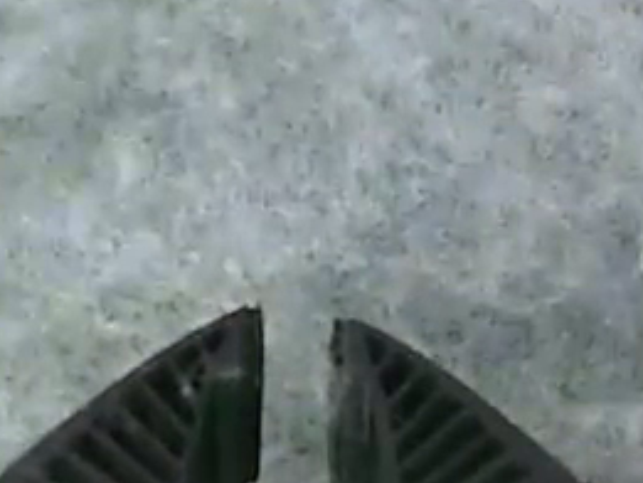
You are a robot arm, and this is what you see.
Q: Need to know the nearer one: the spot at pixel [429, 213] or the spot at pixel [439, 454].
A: The spot at pixel [439, 454].
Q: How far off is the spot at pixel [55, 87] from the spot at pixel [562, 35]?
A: Approx. 67 mm.
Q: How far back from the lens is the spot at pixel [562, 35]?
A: Approx. 146 mm.
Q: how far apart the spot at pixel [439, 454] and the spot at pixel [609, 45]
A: Approx. 67 mm.
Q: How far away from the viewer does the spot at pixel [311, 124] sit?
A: Approx. 144 mm.
